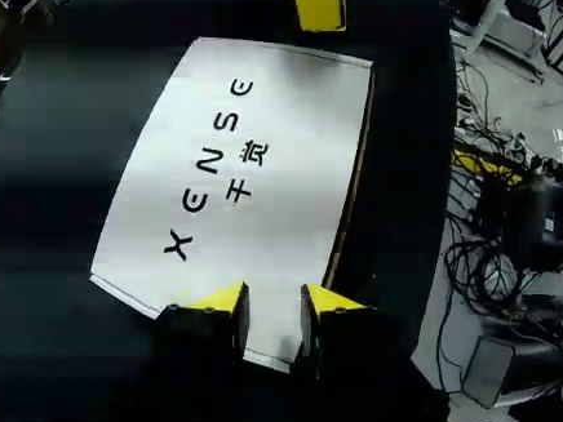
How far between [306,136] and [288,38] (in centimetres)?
13.0

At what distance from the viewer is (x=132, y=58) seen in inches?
8.95

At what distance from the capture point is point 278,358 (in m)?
0.132

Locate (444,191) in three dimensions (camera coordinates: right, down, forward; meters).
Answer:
(0.123, -0.012, 0.180)

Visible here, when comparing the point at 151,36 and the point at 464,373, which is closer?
the point at 151,36

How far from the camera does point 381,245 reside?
175 mm

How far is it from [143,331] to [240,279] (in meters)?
0.103

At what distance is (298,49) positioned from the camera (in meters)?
0.166

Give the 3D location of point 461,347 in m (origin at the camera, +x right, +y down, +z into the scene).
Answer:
(0.618, 0.491, 0.706)

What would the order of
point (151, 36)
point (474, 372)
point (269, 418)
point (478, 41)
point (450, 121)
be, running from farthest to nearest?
point (478, 41), point (474, 372), point (151, 36), point (450, 121), point (269, 418)

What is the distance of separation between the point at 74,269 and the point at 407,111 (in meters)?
0.314

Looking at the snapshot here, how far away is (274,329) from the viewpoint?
0.136 metres

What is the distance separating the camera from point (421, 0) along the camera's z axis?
22.2 cm

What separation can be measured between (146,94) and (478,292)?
3.344ft

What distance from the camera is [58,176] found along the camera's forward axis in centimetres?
20.6

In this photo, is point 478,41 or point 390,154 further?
point 478,41

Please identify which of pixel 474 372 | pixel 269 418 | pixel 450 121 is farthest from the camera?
pixel 474 372

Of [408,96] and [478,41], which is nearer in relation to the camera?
[408,96]

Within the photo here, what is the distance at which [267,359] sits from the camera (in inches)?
5.22

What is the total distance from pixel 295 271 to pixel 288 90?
10.9 centimetres

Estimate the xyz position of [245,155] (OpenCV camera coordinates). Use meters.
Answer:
(-0.021, -0.032, 0.155)

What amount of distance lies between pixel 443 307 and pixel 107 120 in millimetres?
969

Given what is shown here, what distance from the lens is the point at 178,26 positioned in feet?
0.759
